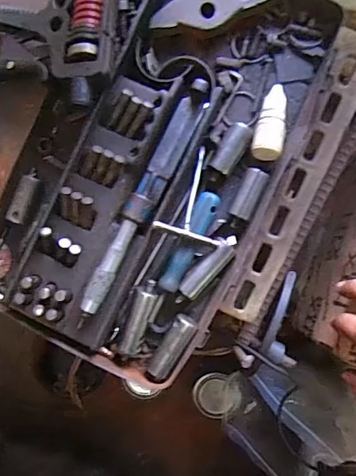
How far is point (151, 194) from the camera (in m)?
0.360
